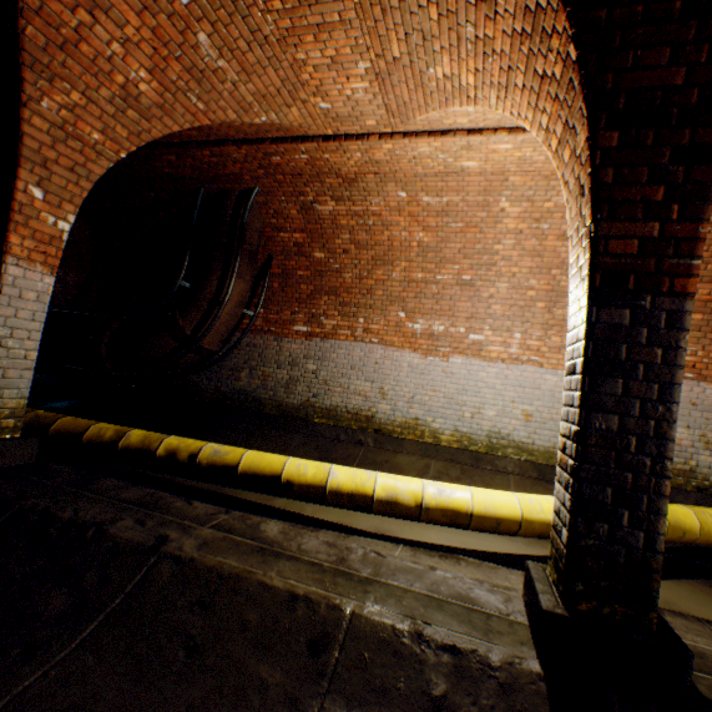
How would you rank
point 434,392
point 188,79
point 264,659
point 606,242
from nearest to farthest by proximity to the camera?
point 264,659
point 606,242
point 188,79
point 434,392

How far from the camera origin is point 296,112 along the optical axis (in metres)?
4.79

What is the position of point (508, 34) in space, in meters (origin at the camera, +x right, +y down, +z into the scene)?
(1.01, -2.15, 2.62)

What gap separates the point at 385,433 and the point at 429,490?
3354 millimetres

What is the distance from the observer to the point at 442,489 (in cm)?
412

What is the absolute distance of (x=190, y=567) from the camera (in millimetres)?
2421

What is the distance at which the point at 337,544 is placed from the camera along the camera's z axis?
2980 mm

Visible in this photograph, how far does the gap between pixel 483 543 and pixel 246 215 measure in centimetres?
619

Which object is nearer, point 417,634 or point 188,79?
point 417,634

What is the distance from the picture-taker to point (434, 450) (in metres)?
7.08

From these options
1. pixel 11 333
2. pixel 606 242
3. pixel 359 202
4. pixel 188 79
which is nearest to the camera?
pixel 606 242

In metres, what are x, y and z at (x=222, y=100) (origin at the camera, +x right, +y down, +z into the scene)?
(-1.47, -2.82, 4.33)

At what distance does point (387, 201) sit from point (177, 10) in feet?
12.4

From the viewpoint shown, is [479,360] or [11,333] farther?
[479,360]

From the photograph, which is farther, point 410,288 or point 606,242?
point 410,288

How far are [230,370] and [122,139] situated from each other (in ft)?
16.9

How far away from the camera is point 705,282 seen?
234 inches

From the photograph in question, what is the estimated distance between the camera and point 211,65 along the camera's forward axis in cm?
392

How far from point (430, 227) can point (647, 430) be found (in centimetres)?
529

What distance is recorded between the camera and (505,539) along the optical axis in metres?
4.96

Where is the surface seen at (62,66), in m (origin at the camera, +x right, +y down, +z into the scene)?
(-2.46, -2.43, 3.27)

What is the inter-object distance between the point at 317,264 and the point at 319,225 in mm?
796

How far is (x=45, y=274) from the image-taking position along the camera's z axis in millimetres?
3785
